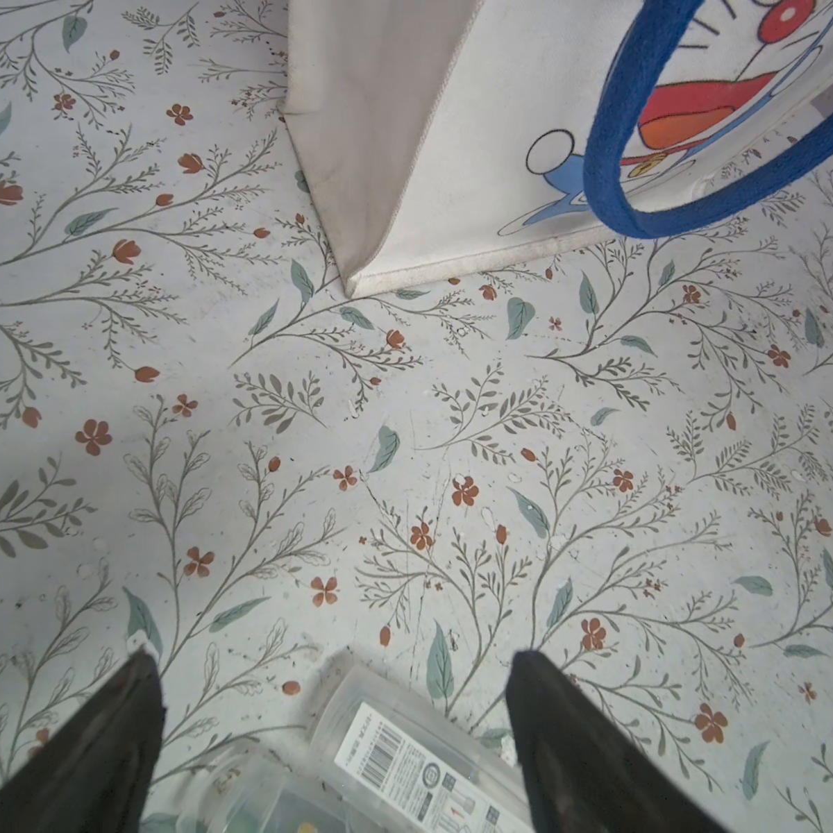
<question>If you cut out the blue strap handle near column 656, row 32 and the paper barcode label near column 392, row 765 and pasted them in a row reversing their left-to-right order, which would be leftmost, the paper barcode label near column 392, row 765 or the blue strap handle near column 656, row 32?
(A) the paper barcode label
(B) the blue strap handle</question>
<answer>B</answer>
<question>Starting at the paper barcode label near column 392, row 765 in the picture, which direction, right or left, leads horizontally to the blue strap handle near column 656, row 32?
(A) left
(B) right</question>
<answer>B</answer>
